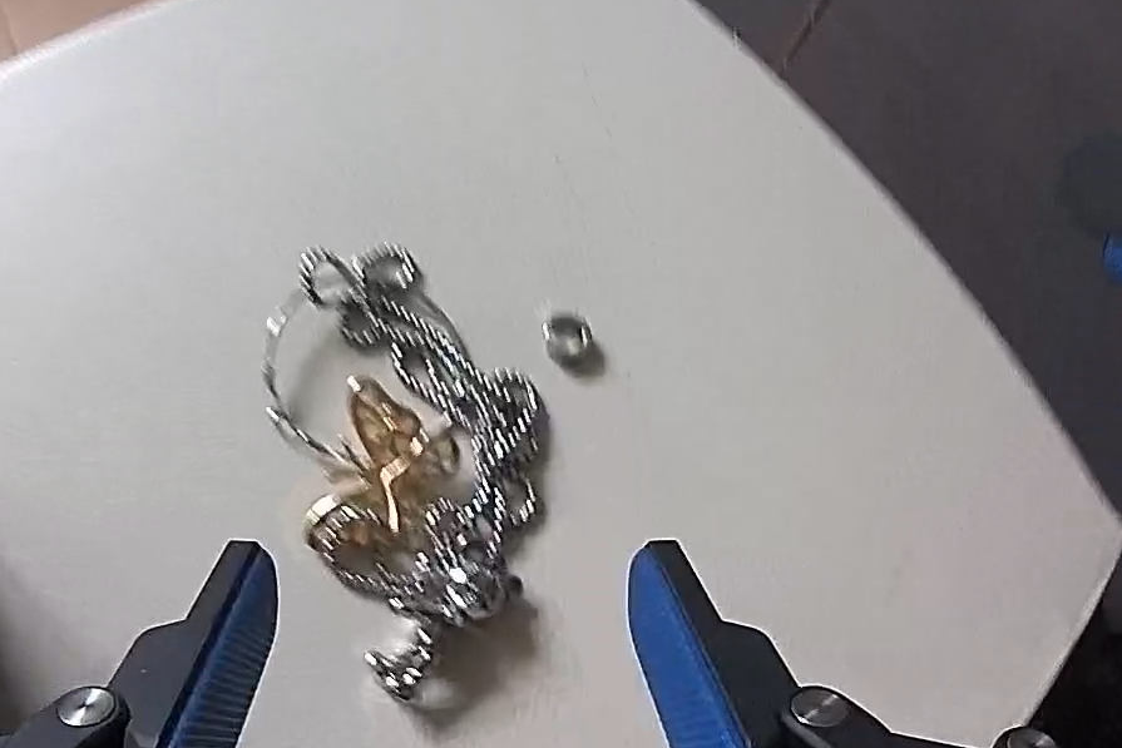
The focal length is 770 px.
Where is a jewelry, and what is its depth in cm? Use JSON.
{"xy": [395, 534], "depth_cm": 17.5}
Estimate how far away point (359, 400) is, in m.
0.182
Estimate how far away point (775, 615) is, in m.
0.178
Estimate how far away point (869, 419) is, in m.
0.207
